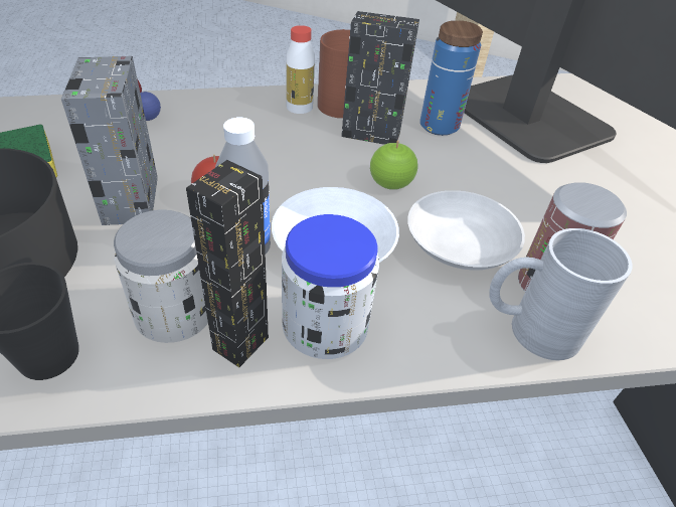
**Question:** Is the jar at pixel (328, 285) less than 100 centimetres from the camera?
(1) Yes (2) No
**Answer:** 1

**Question:** Is the spot at (136, 289) less than 110 centimetres from the camera?
(1) No (2) Yes
**Answer:** 2

**Question:** Is the box at pixel (377, 75) less than 100 centimetres from the camera?
(1) No (2) Yes
**Answer:** 2

**Question:** Is the spot at (334, 277) less than 20 centimetres from the camera?
(1) Yes (2) No
**Answer:** 2

**Question:** Is the spot at (431, 179) less than 100 centimetres from the camera?
(1) No (2) Yes
**Answer:** 2

**Question:** Is the spot at (375, 130) less than 40 centimetres from the camera?
(1) Yes (2) No
**Answer:** 2

**Question:** Between the spot at (62, 216) and the spot at (364, 189), which is nearer the lens?
(1) the spot at (364, 189) (2) the spot at (62, 216)
**Answer:** 2

**Question:** What is the depth value of the spot at (236, 363)?
(1) 11.5 centimetres (2) 5.5 centimetres (3) 24.2 centimetres (4) 50.9 centimetres
**Answer:** 4

